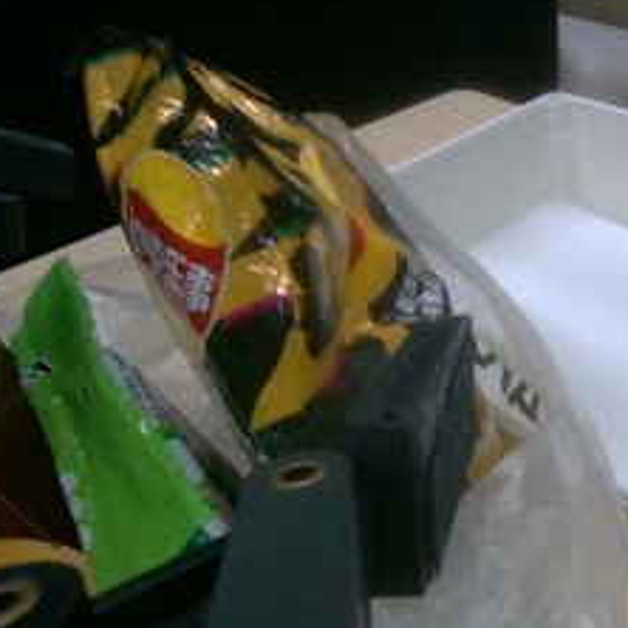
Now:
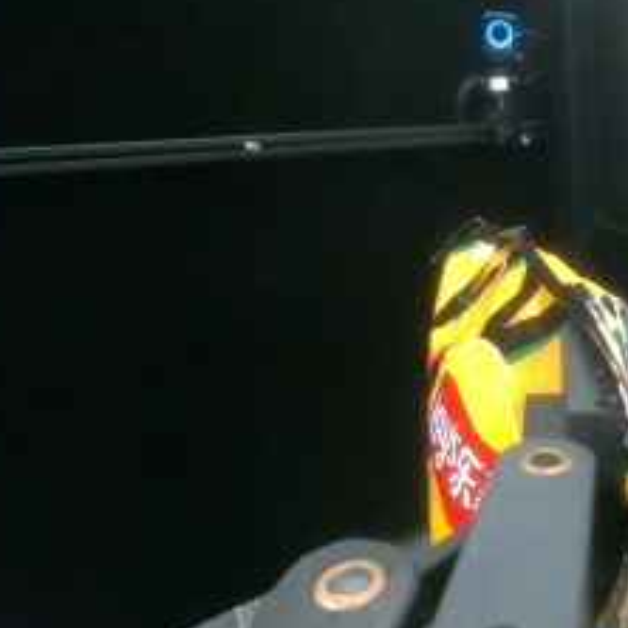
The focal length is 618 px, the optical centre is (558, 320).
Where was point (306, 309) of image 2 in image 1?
out of view
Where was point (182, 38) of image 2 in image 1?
out of view
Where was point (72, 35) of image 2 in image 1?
out of view
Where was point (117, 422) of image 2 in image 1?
out of view
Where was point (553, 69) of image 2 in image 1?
out of view
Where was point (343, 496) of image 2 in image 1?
hidden
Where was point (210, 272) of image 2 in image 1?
out of view
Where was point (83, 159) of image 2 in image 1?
out of view
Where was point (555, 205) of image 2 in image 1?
out of view
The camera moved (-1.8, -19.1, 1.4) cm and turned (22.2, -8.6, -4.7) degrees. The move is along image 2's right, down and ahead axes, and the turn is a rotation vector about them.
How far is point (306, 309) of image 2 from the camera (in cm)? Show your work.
Same point in image 1: out of view, so can't triangulate
Depth by eye ≈ 118.8 cm
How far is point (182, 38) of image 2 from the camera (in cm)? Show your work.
Same point in image 1: out of view, so can't triangulate
Depth by eye ≈ 98.5 cm
